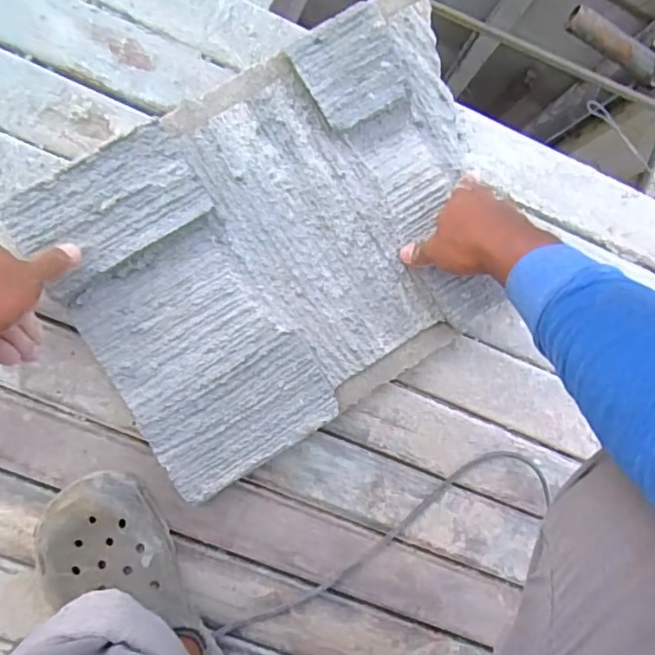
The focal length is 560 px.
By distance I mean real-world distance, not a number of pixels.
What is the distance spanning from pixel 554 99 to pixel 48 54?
2232mm

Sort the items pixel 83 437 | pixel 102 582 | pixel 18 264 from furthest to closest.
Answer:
1. pixel 83 437
2. pixel 102 582
3. pixel 18 264

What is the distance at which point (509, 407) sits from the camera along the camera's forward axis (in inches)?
25.23

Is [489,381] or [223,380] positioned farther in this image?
[489,381]

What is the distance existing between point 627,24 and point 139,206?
1753 mm

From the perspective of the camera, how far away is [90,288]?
55.2cm

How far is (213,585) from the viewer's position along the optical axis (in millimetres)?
603

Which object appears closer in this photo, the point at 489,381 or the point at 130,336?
the point at 130,336

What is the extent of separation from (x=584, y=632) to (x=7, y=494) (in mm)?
545

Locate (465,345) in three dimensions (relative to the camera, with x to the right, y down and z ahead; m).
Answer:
(0.157, 0.020, 0.632)

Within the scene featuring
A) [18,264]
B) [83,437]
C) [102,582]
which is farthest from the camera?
[83,437]

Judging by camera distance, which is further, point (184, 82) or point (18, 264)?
point (184, 82)

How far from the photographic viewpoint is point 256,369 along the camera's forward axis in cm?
55.4

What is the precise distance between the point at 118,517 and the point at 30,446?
0.13 m

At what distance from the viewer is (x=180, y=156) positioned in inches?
21.64

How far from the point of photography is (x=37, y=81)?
0.59 metres

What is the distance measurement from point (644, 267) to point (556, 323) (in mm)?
375

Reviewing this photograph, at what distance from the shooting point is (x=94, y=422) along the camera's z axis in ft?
1.94

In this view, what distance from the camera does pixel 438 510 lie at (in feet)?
2.06

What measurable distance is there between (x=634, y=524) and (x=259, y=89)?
50.9 cm

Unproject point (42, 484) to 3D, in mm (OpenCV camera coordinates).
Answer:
(-296, 163, 581)

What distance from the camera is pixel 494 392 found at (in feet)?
2.09

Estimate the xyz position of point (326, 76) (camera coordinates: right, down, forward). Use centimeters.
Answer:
(-0.1, -25.3, 56.9)
